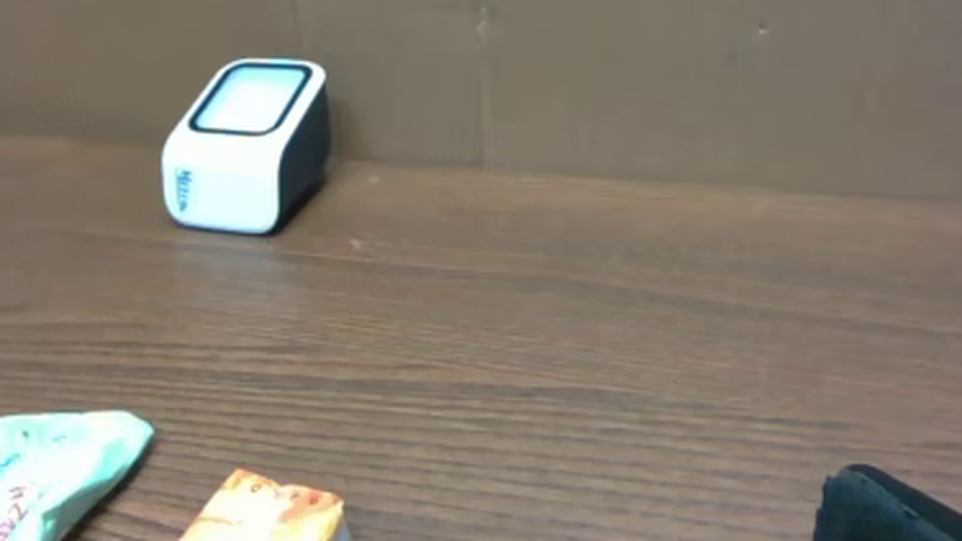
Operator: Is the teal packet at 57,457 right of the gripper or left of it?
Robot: My answer: left.
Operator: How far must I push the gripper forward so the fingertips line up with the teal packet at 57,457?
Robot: 19.3 cm.
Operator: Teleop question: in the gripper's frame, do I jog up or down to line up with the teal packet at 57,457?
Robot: Move the gripper down.
